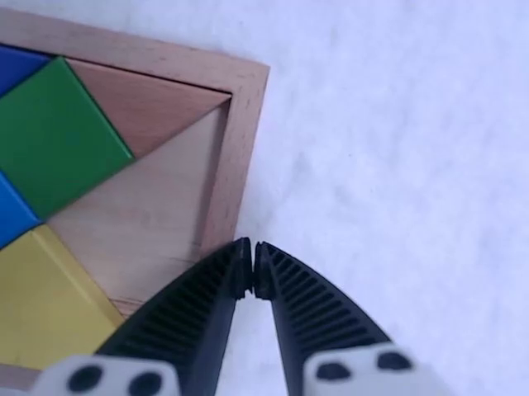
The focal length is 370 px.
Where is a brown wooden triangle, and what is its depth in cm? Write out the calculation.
Position in the image: (153, 103)
Edges: (132, 151), (149, 76)
Span in the image = sqrt((149 - 132)^2 + (151 - 76)^2) = 77 px
Physical span ≈ 2.4 cm
Depth = focal length * physical span / span in the image = 370 * 2.4 / 77 = 11.5 cm
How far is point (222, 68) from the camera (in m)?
0.116
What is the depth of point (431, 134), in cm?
13.0
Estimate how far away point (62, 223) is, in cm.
12.6
